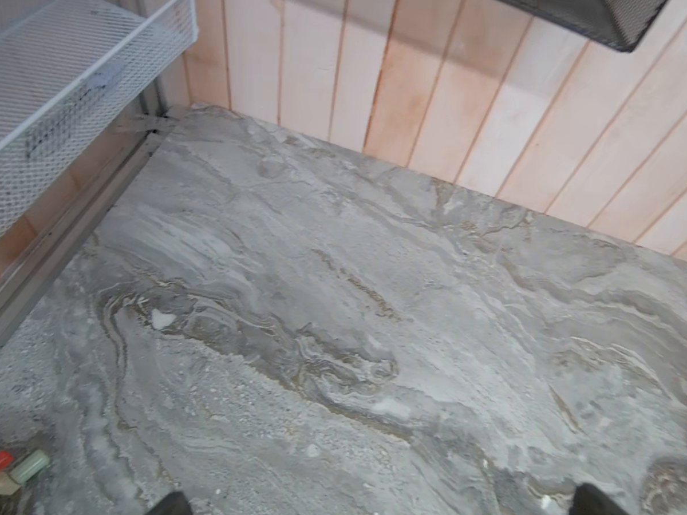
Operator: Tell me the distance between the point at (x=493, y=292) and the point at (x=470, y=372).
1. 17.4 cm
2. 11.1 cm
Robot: 2
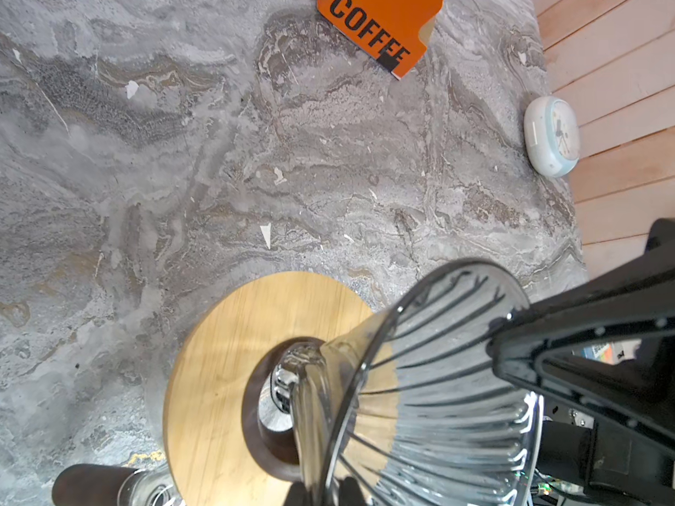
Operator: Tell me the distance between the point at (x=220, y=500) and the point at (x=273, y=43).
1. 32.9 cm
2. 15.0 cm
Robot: 1
